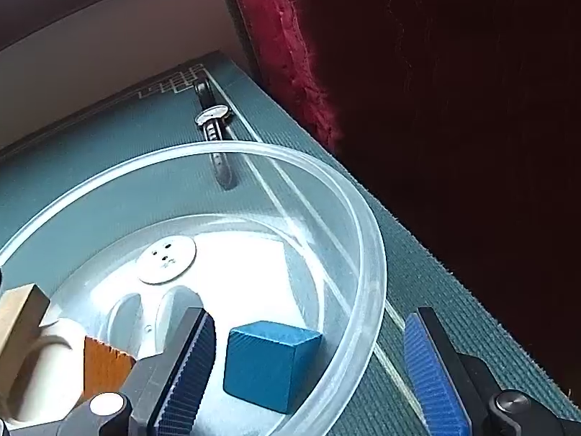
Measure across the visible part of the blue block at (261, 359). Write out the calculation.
True span ≈ 3.3 cm
Edges: (226, 348), (306, 374)
Span in pixels = √((306 - 226)² + (374 - 348)²) = 84 px
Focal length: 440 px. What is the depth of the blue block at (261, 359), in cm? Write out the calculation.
Depth = focal length × true span / span in pixels = 440 × 3.3 / 84 = 17.3 cm
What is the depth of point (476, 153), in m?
0.382
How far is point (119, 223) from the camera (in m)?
0.264
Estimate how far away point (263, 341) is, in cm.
16.1
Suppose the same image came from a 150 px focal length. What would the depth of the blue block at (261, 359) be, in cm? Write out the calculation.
Depth = focal length × true span / span in pixels = 150 × 3.3 / 84 = 5.9 cm
